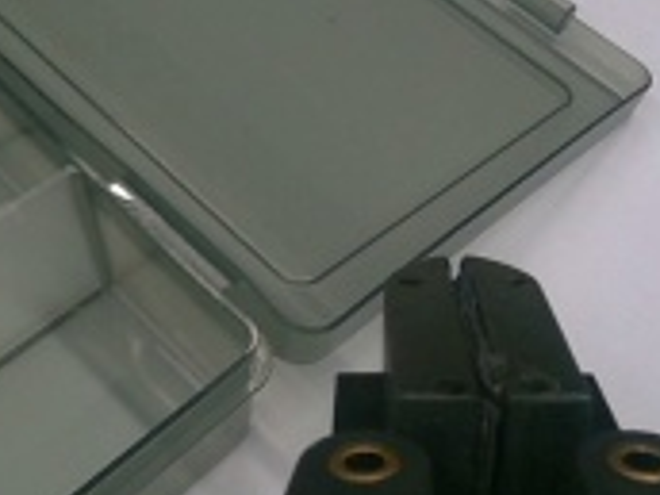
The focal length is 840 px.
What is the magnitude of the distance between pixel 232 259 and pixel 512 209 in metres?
0.07

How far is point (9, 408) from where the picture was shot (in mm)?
169

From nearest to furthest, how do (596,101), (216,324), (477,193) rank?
(216,324) → (477,193) → (596,101)

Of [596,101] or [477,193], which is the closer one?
[477,193]

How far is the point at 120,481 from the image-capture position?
127mm

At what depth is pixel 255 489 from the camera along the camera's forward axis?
0.17 metres

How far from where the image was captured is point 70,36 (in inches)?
8.85

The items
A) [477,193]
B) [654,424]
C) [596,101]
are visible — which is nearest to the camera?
[654,424]

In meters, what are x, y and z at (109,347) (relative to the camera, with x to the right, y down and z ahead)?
(-0.046, 0.021, 0.178)

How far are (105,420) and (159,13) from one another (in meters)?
0.12

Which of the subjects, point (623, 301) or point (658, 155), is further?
point (658, 155)

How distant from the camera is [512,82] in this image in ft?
0.76

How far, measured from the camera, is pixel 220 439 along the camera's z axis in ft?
0.51

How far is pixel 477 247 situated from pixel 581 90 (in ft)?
0.21

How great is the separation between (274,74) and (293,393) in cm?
9.0

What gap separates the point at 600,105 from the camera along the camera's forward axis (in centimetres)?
22.9

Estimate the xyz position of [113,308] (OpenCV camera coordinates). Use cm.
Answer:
(-4.6, 1.3, 18.2)

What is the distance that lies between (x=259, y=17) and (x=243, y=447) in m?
0.12

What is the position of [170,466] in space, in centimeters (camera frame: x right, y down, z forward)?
(-2.7, 3.7, 14.3)

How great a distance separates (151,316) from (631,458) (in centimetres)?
12.8

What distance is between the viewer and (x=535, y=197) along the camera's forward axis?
21.1 cm

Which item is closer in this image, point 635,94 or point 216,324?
point 216,324

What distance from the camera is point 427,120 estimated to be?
22.0 cm
